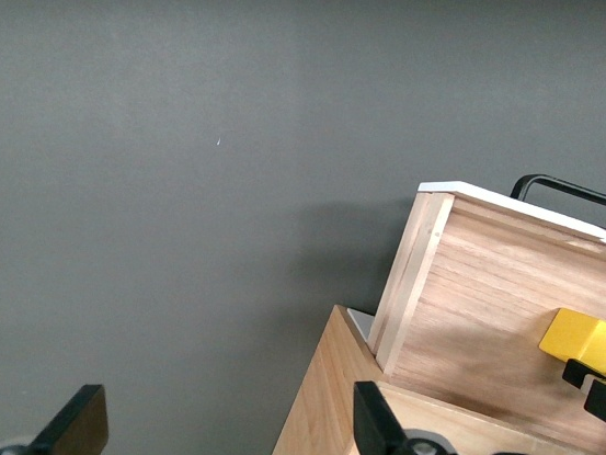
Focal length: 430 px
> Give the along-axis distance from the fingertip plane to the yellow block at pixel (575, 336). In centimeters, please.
24.3 centimeters forward.
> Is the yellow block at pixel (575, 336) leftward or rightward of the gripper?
Should be right.
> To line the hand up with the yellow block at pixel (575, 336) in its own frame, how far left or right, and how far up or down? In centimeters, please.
You'd move 31.9 centimeters right and 4.3 centimeters down.
